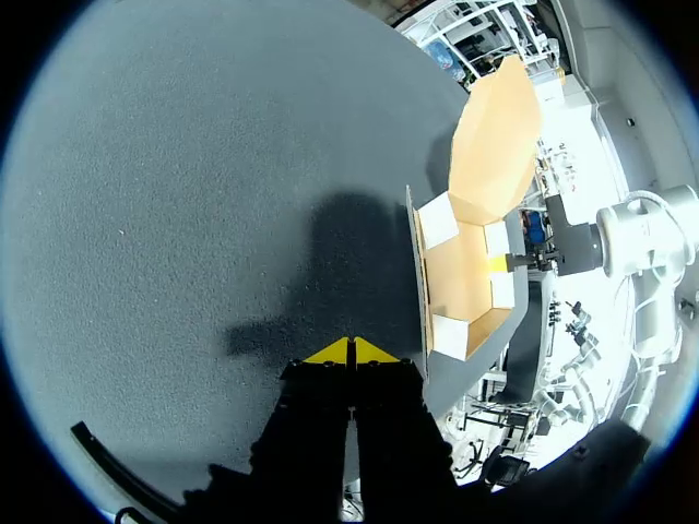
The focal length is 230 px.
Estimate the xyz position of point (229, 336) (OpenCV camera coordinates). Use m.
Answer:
(-0.065, 0.043, 0.105)

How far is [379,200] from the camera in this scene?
0.186 meters

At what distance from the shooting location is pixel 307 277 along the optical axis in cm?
13.9

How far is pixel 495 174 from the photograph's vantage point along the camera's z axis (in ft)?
0.734

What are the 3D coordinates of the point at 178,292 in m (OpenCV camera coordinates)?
(-0.087, 0.018, 0.092)

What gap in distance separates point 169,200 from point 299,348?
0.114 m

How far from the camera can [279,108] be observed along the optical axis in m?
0.138

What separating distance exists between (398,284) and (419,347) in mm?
67

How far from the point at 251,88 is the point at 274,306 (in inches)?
6.09

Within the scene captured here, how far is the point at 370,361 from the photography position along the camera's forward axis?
0.085m

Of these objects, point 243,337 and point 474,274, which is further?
point 474,274

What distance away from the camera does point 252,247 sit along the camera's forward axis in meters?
0.120

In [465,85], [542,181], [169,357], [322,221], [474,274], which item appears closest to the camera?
[169,357]

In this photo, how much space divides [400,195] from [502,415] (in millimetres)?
2414

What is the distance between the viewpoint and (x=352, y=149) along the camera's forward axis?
176 mm

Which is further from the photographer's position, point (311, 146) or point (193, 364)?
point (311, 146)

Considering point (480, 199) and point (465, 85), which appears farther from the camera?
point (465, 85)

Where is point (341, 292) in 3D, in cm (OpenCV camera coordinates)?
(-0.7, 2.4, 15.2)

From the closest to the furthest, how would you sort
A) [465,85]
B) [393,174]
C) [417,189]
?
[393,174] → [417,189] → [465,85]

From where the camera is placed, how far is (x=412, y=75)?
281 millimetres

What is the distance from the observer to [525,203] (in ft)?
10.686

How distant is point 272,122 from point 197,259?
0.339 feet

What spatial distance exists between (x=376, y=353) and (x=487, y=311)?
0.287m
